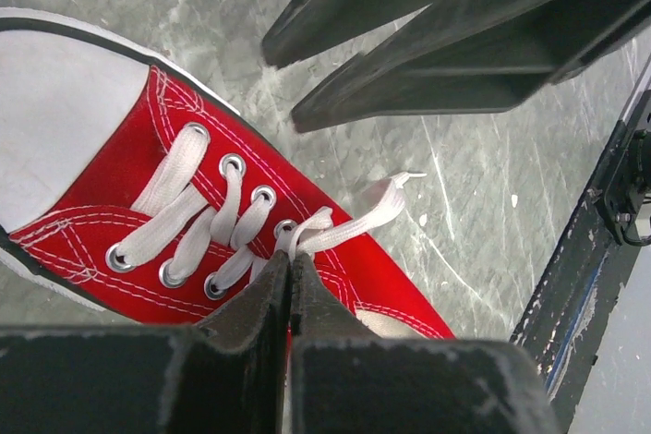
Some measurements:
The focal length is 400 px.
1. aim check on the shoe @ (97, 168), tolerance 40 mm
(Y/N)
N.
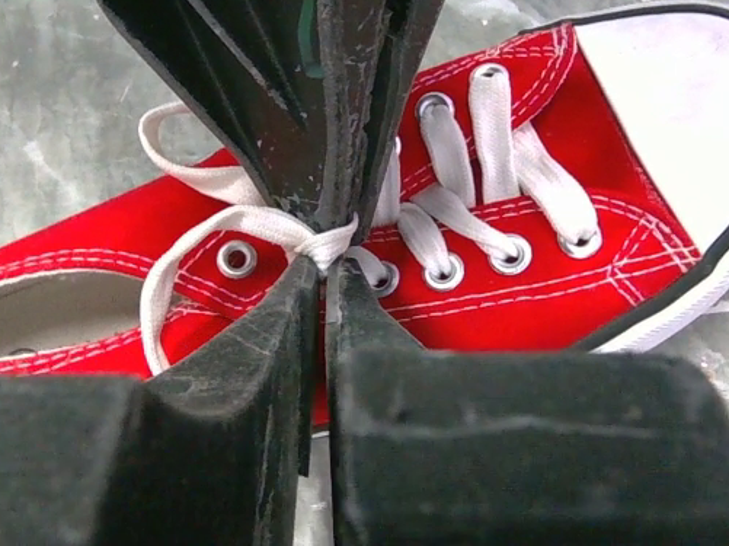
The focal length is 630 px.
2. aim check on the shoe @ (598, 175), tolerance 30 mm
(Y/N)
N.
